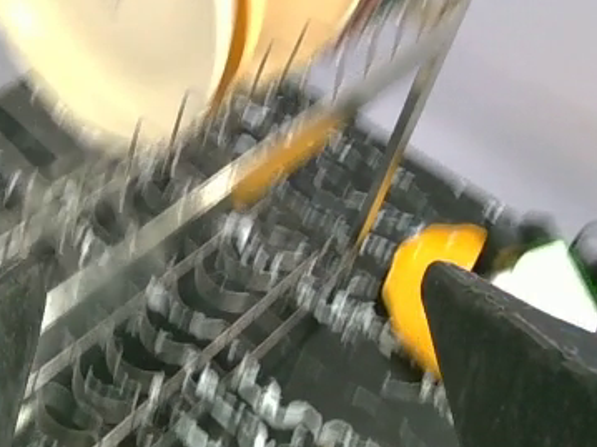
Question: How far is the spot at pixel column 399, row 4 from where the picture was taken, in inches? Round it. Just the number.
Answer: 16

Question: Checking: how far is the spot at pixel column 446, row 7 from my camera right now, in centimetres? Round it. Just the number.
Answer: 41

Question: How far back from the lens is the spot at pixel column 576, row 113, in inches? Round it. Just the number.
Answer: 29

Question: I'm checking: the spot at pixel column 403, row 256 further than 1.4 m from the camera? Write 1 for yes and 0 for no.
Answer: 0

